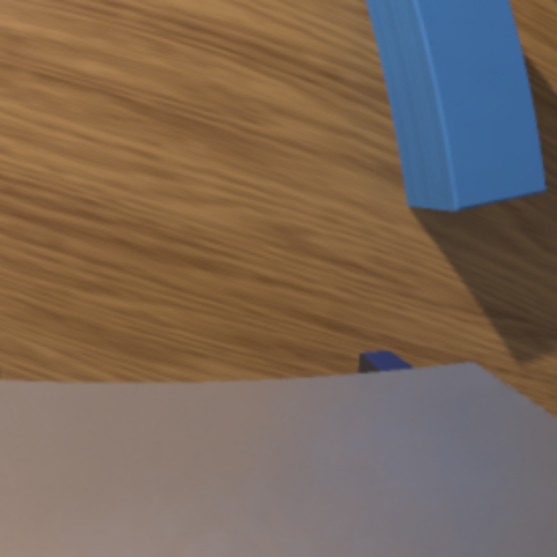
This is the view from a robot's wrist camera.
**Question:** If I'm looking through this camera, how far away is the block located at column 451, row 66? [cm] Digits only.
**Answer:** 12.7

**Question:** Find the real distance, not the image one, between the point at column 445, row 223 and the block located at column 451, row 66. [cm] Digits only.
**Answer:** 5.9

**Question:** How far is the point at column 464, row 288 from where the picture was taken? [cm] Digits only.
**Answer:** 17.7

**Question:** Can you tell how far the point at column 139, row 127 is from the camera? [cm] Digits only.
**Answer:** 14.8

**Question:** The point at column 115, row 311 from the point at column 464, row 288, distance? [cm] Digits only.
**Answer:** 12.0

**Question:** Estimate the distance between the camera and the point at column 445, row 223. [cm] Digits only.
**Answer:** 17.1

